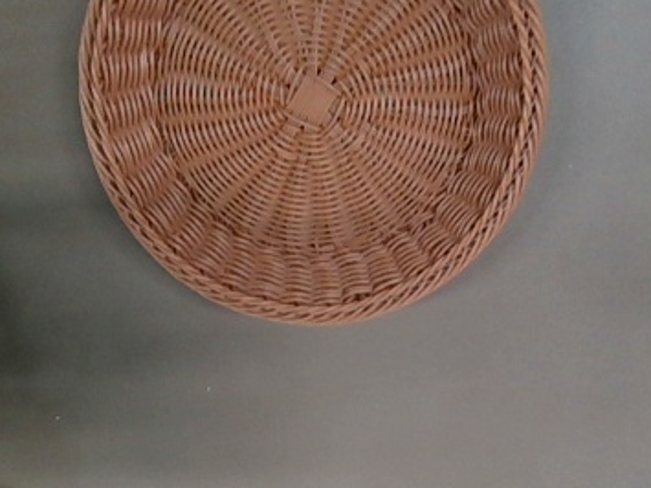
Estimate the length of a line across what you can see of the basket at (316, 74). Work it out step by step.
Actual span ≈ 29.2 cm
Edges: (83, 112), (543, 112)
Span in pixels = 543 - 83 = 460 px
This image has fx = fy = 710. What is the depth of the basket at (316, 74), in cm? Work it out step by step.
Distance = focal length · actual span / span in pixels = 710 · 29.2 / 460 = 45.1 cm
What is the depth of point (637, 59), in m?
0.475
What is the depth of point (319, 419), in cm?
59.7
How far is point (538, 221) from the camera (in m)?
0.522
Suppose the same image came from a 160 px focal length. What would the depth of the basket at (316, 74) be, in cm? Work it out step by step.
Distance = focal length · actual span / span in pixels = 160 · 29.2 / 460 = 10.2 cm
